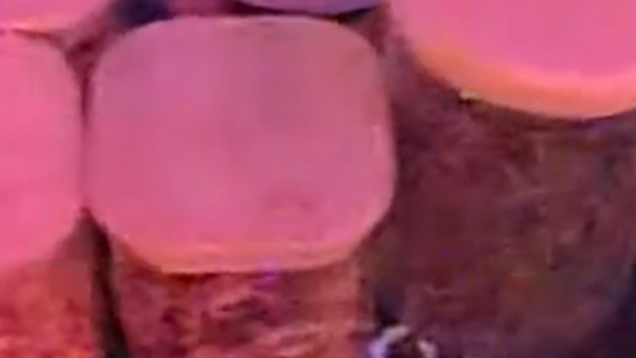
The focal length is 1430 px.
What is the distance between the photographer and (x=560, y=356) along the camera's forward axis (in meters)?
0.460

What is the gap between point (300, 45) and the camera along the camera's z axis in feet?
1.345

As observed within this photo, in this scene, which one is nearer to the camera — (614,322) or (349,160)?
(349,160)

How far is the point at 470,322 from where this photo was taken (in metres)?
0.465

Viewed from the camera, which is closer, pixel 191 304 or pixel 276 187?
pixel 276 187

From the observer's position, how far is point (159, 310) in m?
0.446

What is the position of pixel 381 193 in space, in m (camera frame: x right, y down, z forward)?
(0.017, 0.004, 0.389)

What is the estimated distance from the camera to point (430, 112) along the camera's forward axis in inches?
15.81

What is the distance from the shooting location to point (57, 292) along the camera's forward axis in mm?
440

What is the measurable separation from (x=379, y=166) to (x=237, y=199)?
0.130 ft

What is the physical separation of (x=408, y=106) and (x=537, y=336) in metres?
0.103

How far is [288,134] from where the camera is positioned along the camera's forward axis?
1.306 feet

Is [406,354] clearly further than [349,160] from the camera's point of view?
Yes

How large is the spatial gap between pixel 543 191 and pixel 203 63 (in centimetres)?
10.3

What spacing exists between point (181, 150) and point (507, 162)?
91 millimetres

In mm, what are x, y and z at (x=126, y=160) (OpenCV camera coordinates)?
(-53, -5, 395)

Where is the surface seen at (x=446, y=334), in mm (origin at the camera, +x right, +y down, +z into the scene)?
(42, 51, 468)

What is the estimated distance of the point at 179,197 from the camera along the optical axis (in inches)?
15.33

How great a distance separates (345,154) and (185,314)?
87 mm

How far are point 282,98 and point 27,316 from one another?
10.9 cm

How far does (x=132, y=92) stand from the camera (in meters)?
0.406
